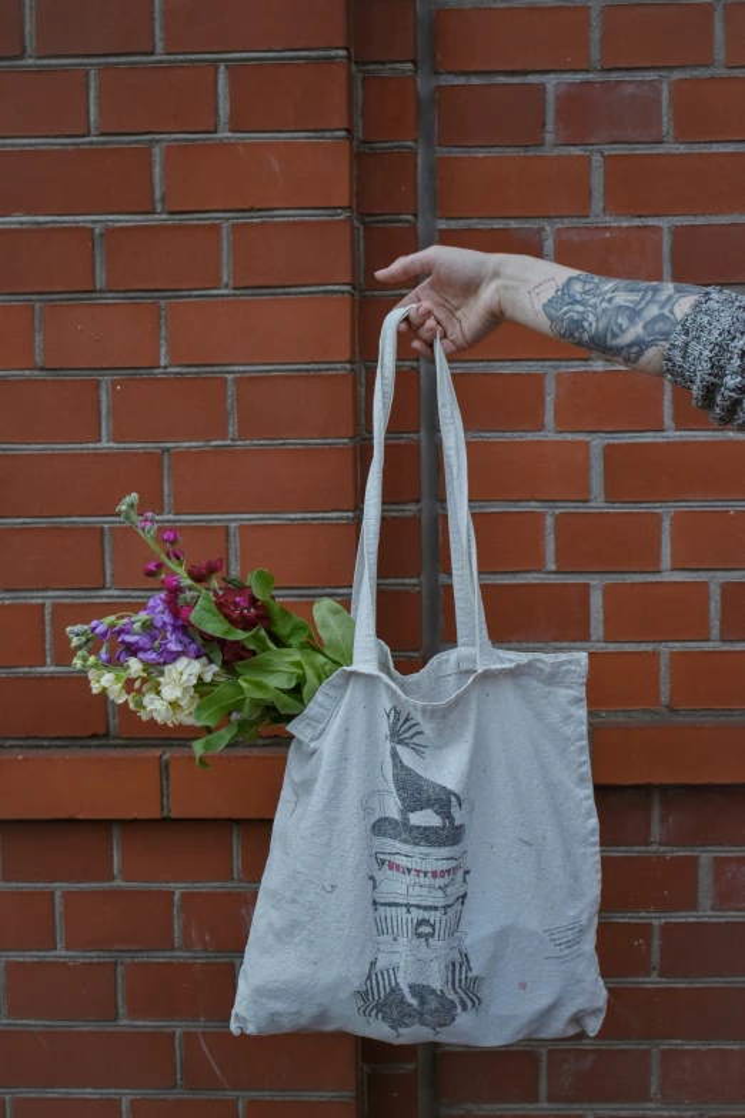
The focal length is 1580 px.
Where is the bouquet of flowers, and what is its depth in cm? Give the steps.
Pixel: (210, 647)
Edges: (70, 627), (350, 661)
Size in pixels = sqrt((350 - 70)**2 + (661 - 627)**2) = 282 px
Real size ~ 28.6 cm
Depth = focal length * real size / size in pixels = 1580 * 28.6 / 282 = 160.2 cm
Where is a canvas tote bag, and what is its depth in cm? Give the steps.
Pixel: (431, 823)
Edges: (420, 1040), (437, 343)
Size in pixels = sqrt((437 - 420)**2 + (1040 - 343)**2) = 697 px
Real size ~ 71.5 cm
Depth = focal length * real size / size in pixels = 1580 * 71.5 / 697 = 162.1 cm
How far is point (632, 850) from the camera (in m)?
1.95
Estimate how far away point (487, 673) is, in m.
1.62
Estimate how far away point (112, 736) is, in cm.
191.5
